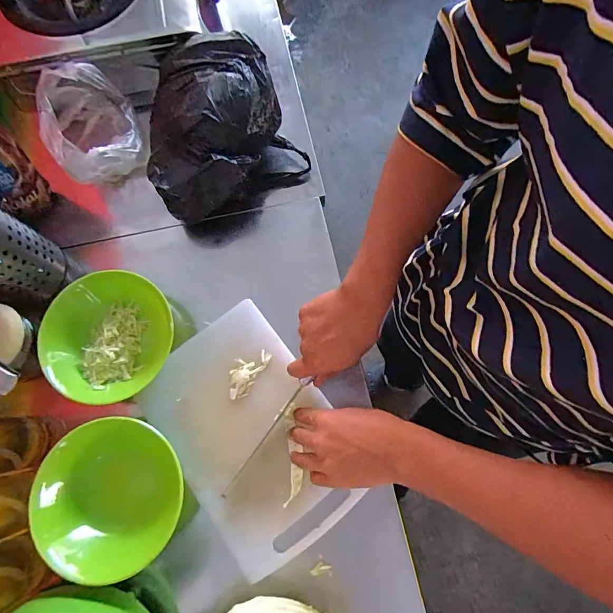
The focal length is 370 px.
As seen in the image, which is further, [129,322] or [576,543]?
[129,322]

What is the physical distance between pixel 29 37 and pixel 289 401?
63.0 cm

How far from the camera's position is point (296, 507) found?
469 mm

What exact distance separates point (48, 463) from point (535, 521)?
0.49 m

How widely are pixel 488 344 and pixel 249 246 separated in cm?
38.0

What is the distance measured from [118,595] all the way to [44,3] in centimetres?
79.5

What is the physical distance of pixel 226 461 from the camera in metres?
0.48

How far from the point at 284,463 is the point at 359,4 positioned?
1.90 meters

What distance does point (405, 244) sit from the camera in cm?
41.5

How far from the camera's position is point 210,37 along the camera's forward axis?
52.9cm

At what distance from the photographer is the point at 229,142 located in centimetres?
51.1

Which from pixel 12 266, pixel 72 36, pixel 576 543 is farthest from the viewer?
pixel 72 36

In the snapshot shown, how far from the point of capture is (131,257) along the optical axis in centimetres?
54.4

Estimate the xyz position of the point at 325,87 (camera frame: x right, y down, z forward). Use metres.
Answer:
(0.079, -0.898, 1.525)

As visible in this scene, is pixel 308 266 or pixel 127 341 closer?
pixel 127 341

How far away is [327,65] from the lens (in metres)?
1.55

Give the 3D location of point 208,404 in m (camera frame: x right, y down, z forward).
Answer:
(-0.133, 0.133, 0.505)

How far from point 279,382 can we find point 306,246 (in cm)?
23.5

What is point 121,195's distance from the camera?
0.61 meters

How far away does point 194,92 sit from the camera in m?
0.50

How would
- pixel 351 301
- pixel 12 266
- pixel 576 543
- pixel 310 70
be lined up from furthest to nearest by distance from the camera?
pixel 310 70, pixel 12 266, pixel 351 301, pixel 576 543

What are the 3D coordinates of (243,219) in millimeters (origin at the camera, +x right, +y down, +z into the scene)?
(-98, -137, 586)

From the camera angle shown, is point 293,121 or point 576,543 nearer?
point 576,543
